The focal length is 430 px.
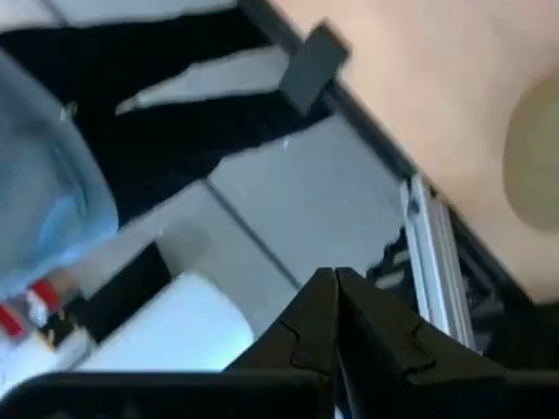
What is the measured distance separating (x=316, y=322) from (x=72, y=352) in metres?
1.95

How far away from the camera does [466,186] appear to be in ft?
0.80

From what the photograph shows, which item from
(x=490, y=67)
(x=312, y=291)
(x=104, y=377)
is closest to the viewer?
(x=104, y=377)

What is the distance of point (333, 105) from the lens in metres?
0.27

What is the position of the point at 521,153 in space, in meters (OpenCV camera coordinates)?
(0.102, -0.023, 0.174)

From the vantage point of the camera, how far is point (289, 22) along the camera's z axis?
0.826 feet

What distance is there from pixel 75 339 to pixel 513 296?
6.096 ft

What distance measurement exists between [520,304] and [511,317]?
0.53 inches

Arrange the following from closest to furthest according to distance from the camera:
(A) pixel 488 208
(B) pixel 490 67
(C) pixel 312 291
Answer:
(C) pixel 312 291 → (B) pixel 490 67 → (A) pixel 488 208

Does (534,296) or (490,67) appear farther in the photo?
(534,296)

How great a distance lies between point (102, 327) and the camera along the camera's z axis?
1.65 meters

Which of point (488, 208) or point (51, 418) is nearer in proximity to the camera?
point (51, 418)

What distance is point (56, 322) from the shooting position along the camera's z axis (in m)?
1.77

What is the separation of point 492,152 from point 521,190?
5.0 cm

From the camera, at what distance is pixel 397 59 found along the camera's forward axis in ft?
0.73

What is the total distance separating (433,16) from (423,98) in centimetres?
4.4

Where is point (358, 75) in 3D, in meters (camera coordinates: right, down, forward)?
(0.046, -0.078, 0.245)

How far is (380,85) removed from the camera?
0.24 metres

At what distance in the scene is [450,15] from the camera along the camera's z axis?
0.634ft

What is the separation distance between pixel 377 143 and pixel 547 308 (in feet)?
0.48

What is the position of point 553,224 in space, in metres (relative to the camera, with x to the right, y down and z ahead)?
(0.118, 0.006, 0.177)

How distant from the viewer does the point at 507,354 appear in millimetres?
232
